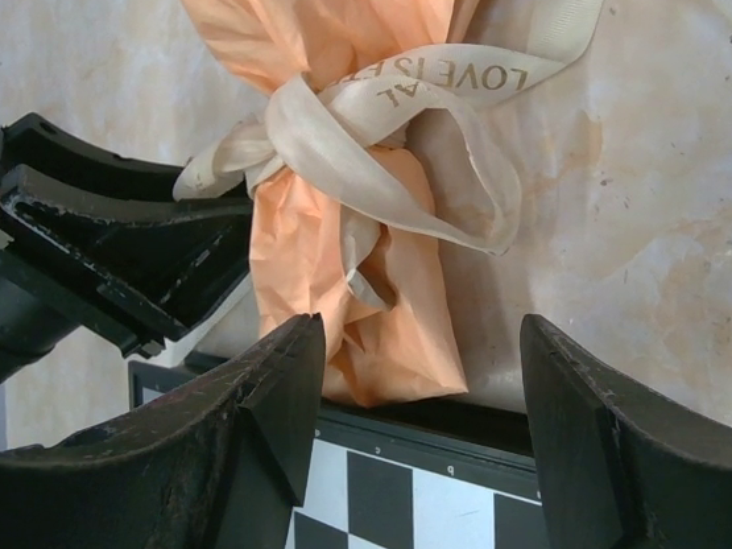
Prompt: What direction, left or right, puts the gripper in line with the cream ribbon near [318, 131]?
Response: Left

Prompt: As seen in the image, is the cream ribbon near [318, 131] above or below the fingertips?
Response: Above

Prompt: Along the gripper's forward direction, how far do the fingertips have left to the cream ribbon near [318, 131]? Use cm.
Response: 9.0 cm

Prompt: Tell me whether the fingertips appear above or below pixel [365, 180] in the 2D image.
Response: Below

